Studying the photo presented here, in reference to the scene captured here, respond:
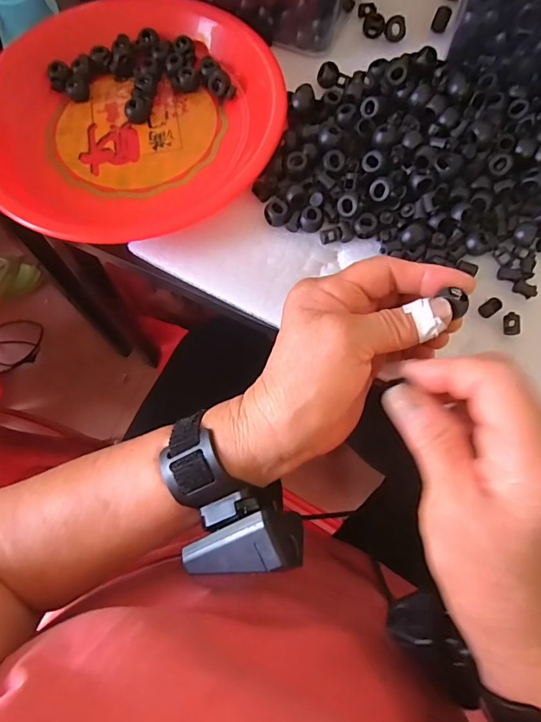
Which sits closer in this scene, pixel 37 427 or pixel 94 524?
pixel 94 524

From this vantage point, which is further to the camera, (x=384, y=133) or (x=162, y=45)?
(x=162, y=45)

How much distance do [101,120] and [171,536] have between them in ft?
1.035

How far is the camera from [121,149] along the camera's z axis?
13.08 inches

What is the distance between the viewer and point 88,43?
1.181 feet

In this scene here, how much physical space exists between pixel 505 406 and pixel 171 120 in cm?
31.2

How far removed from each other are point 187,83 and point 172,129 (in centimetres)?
4.2

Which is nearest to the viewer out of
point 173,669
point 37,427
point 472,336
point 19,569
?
point 173,669

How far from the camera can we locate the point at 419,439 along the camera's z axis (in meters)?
0.215

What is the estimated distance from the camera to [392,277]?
246 millimetres

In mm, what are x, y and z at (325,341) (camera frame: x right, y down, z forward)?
(27, -9, 218)

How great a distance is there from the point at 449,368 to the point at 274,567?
0.433 ft

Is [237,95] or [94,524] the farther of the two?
[237,95]

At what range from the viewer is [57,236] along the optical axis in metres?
0.297

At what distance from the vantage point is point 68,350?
103.6 cm

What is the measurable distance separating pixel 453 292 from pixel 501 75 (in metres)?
0.221

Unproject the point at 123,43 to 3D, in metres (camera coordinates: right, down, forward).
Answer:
(-0.120, -0.259, 0.358)

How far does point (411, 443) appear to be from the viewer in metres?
0.218

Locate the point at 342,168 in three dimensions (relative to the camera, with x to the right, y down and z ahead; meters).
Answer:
(0.050, -0.135, 0.312)

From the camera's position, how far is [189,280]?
30.6cm

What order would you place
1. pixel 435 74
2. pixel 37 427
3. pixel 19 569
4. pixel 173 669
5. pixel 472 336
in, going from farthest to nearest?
pixel 37 427, pixel 435 74, pixel 472 336, pixel 19 569, pixel 173 669

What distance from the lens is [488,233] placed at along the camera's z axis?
1.018ft

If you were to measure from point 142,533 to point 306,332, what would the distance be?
15.3 cm
